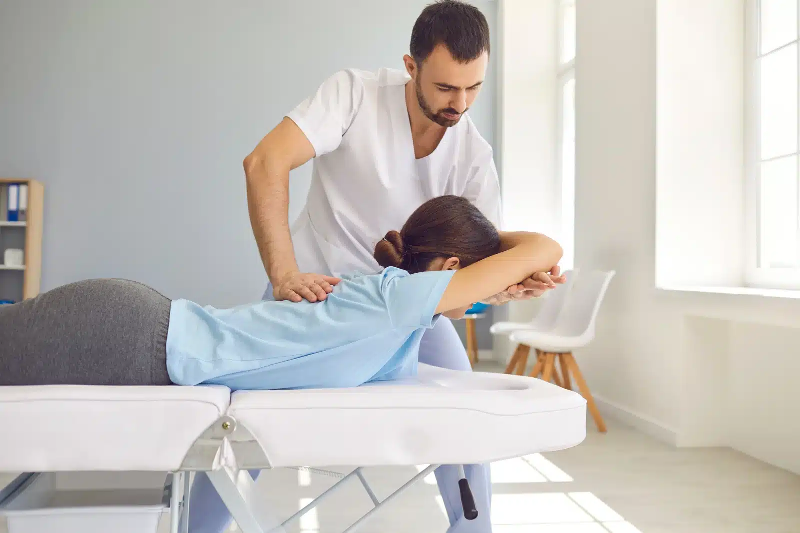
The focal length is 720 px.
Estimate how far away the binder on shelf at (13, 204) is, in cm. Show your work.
Opposite edges: (13, 183), (12, 221)
Actual size ~ 27.1 cm
Size in pixels = sqrt((13 - 12)**2 + (221 - 183)**2) = 38 px
Depth = focal length * actual size / size in pixels = 720 * 27.1 / 38 = 513.5 cm
